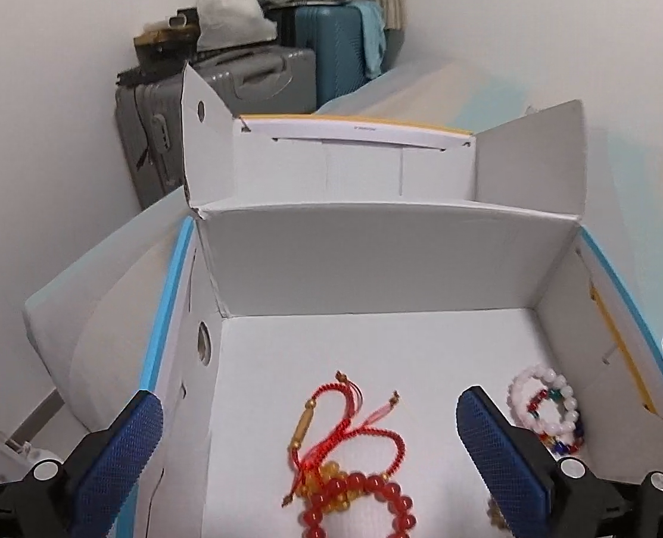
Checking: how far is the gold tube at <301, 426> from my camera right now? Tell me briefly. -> Looks like 0.255 metres.
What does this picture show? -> A gripper with two blue-padded fingers reaches over an open white cardboard box holding several beaded and braided bracelets, with suitcases in the background.
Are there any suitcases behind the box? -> Yes, there are suitcases behind the box.
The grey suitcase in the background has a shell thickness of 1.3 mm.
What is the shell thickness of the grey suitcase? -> The grey suitcase's shell is 1.3 mm thick.
